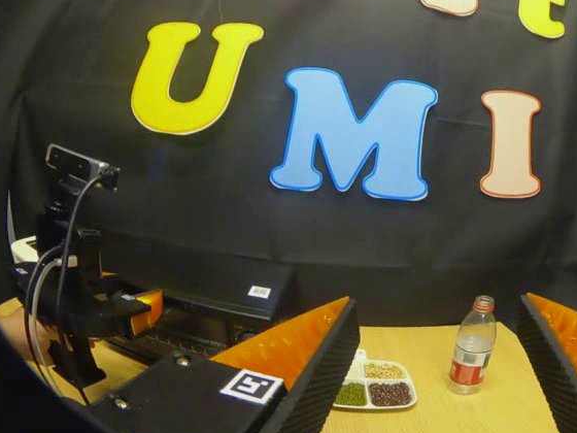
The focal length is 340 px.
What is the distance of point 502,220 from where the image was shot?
64.1 centimetres

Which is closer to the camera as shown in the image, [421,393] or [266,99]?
[421,393]

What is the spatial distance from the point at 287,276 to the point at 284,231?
0.532 ft

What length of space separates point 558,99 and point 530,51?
0.17m

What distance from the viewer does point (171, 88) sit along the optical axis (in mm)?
689

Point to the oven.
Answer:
[205,311]

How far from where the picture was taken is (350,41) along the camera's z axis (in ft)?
2.06

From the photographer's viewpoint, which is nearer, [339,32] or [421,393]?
[421,393]

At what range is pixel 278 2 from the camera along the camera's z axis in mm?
634

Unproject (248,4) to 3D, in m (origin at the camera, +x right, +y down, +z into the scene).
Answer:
(-0.156, -0.540, 0.643)

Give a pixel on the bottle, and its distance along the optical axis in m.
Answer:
[473, 347], 0.400 m

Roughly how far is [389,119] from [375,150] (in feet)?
0.27

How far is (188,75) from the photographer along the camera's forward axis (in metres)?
0.68

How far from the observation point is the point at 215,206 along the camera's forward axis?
0.72 meters

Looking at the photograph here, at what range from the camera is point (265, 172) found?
69.1 cm

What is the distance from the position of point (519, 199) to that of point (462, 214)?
0.16 meters

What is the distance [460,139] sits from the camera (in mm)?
628

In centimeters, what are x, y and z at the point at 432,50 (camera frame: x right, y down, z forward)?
(30.0, -43.2, 60.6)
